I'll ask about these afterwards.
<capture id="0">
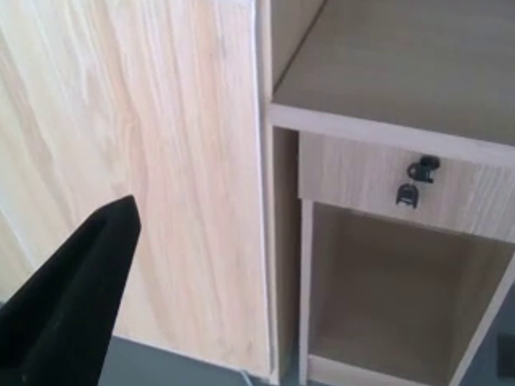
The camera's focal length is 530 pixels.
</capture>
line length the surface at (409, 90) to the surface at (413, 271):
577 mm
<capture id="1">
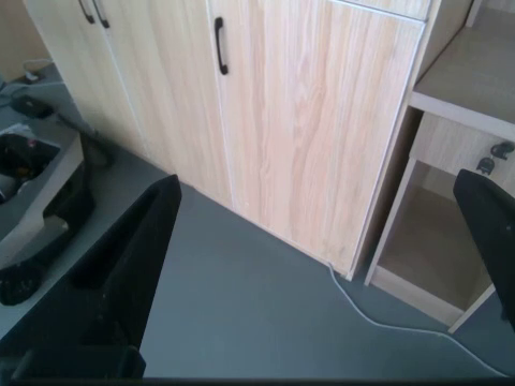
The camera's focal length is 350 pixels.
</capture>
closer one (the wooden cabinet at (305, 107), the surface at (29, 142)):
the wooden cabinet at (305, 107)
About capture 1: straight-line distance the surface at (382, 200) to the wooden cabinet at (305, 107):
280 mm
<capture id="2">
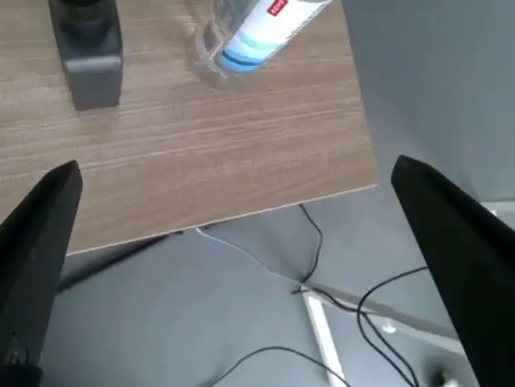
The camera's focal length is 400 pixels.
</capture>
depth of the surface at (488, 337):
91 mm
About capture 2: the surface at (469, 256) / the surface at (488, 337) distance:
17 mm
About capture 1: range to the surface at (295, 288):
1041 mm
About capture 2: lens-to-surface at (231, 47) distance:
303 mm
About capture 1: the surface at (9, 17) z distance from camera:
1533 mm
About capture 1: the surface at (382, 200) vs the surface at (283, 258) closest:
the surface at (382, 200)
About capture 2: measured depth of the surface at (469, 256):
96 mm
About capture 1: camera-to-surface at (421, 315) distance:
971 mm
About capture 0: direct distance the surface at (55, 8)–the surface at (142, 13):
94 mm
